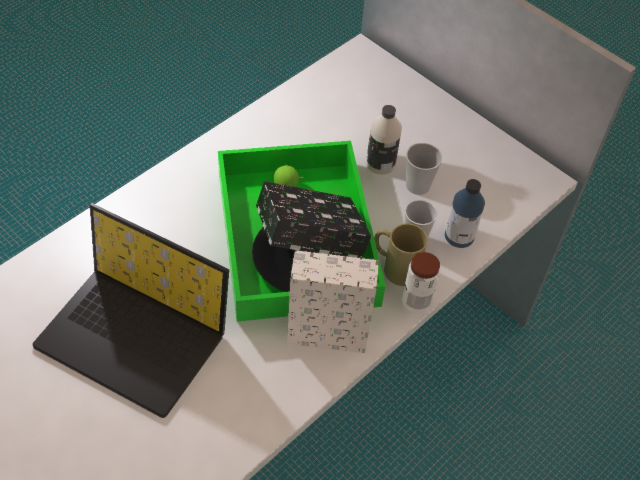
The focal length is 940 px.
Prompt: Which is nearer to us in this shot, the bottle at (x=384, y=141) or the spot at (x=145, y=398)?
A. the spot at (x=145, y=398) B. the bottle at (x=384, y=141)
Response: A. the spot at (x=145, y=398)

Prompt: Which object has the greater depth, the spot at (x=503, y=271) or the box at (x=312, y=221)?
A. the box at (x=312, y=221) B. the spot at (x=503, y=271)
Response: B. the spot at (x=503, y=271)

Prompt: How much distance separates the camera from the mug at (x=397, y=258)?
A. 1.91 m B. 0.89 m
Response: A. 1.91 m

